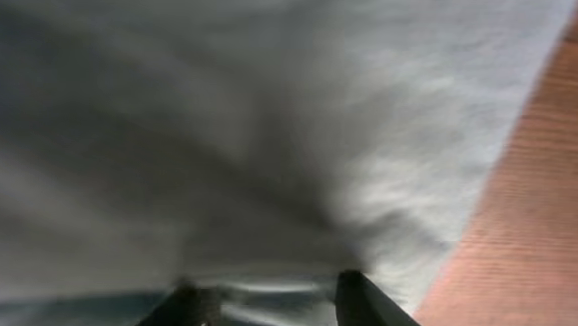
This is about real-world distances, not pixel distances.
| distance between the point at (x=533, y=42) and the point at (x=281, y=314) | 4.5 in. |
| the point at (x=342, y=48) z-depth | 3.1 in. |
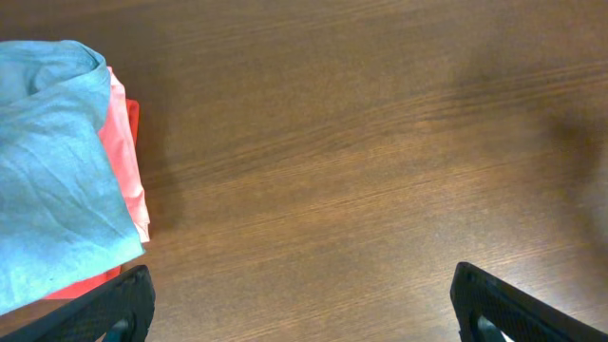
| distance between the point at (x=25, y=92) and the point at (x=481, y=282) | 14.7 in. |
| the point at (x=25, y=92) z-depth | 10.9 in. |
